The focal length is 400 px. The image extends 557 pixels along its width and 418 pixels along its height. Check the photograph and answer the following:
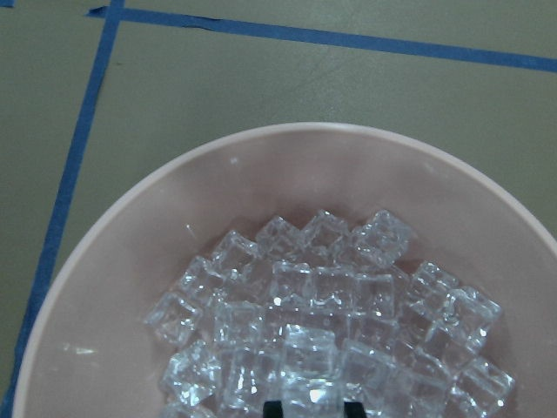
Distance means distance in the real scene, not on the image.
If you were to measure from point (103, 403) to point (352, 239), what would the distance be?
134 mm

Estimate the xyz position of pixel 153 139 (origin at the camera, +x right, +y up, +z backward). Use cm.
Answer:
(-8.0, 4.3, -25.7)

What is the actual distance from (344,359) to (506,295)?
7.4 cm

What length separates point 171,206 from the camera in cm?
16.4

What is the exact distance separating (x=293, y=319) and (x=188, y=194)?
3.06 inches

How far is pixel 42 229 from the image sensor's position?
0.24 m

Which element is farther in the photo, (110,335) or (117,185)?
(117,185)

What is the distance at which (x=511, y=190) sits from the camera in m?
0.25

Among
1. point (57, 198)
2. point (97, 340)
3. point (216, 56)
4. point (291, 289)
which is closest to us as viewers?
point (97, 340)

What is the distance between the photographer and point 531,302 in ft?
0.51

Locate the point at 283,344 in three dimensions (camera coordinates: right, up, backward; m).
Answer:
(0.002, -0.063, -0.186)

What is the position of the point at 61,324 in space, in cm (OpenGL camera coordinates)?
(-7.8, -4.2, -14.3)

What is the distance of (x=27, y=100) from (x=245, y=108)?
0.471 ft

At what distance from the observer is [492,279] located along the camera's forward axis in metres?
0.17

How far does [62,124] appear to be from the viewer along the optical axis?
259 millimetres

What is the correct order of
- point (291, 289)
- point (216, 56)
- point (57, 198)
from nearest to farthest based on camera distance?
point (291, 289), point (57, 198), point (216, 56)

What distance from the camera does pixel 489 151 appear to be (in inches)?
10.07

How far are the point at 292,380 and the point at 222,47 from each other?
0.21 m

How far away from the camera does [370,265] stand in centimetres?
19.9

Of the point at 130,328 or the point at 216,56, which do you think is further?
the point at 216,56

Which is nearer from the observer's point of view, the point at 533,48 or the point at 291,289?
the point at 291,289

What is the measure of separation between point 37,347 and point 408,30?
0.28 meters

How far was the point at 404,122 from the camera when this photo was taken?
0.26 meters
